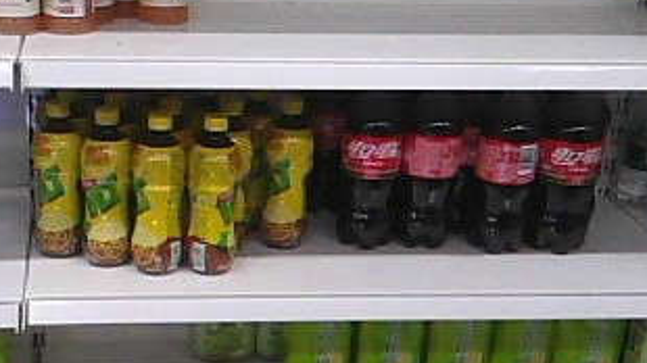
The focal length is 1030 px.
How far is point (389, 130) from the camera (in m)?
1.343
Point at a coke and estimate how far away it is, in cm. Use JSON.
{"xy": [374, 142], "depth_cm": 134.0}
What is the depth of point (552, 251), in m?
1.412
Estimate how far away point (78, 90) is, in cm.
130.8
